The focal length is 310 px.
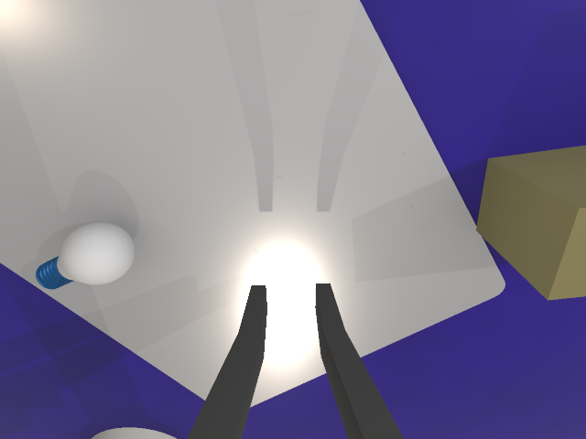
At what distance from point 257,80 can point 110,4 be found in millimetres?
56

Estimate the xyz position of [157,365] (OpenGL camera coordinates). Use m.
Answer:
(-0.090, -0.097, -0.203)

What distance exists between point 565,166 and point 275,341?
0.168 m

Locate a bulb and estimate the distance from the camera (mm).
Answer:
[90,257], 128 mm

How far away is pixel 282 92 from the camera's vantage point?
12.2cm

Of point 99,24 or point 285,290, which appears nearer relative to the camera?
point 99,24

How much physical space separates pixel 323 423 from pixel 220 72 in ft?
0.839

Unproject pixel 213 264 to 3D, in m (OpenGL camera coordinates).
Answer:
(-0.042, -0.024, -0.163)

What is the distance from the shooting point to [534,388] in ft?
0.721

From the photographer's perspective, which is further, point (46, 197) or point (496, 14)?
point (46, 197)

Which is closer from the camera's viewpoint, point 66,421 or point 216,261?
point 216,261

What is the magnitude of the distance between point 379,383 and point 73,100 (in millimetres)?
241

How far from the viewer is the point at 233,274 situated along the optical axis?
0.546 feet

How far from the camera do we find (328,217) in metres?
0.149

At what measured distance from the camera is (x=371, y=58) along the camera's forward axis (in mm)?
116

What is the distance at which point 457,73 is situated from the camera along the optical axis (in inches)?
4.76

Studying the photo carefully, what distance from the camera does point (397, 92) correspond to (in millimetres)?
122

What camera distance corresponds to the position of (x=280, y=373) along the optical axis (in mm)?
207
